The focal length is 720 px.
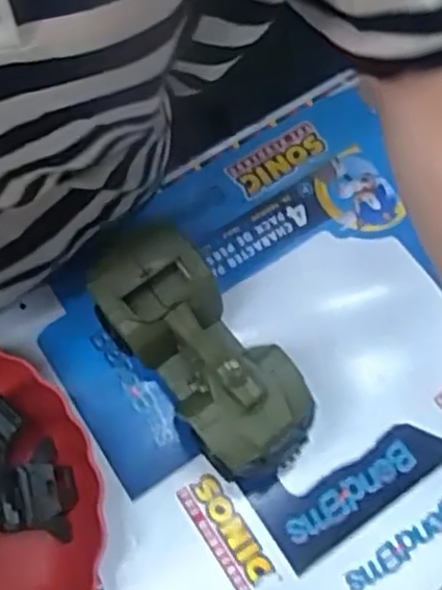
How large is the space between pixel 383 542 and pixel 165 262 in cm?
24.7

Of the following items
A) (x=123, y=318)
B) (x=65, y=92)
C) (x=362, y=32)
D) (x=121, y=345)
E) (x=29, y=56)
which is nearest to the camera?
(x=29, y=56)

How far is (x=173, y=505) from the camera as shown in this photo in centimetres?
52.6

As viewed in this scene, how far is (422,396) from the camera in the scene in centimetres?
57.3

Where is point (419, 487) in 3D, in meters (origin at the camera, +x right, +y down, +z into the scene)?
(0.142, 0.137, 0.545)

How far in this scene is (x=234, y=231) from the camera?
594mm

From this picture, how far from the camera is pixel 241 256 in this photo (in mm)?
589

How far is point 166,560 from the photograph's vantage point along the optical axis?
51.3cm

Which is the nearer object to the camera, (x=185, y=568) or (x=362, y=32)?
(x=362, y=32)

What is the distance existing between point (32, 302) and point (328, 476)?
0.838 ft

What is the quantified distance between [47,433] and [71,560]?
85mm

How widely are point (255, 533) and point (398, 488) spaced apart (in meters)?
0.11

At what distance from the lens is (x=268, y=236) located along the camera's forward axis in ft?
1.95

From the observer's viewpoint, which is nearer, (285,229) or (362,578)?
(362,578)

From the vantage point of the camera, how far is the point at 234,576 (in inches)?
20.09

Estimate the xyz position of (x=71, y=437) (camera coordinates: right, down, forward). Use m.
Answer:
(-0.107, 0.101, 0.522)

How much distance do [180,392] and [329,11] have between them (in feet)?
0.94

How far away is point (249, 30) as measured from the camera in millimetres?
355

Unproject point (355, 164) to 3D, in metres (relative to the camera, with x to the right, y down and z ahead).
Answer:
(0.114, -0.112, 0.619)

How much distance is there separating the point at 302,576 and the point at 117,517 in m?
0.13

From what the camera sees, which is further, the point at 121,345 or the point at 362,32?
the point at 121,345

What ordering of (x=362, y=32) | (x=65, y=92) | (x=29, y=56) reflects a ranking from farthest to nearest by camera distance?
(x=362, y=32), (x=65, y=92), (x=29, y=56)

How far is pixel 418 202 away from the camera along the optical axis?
1.241 ft
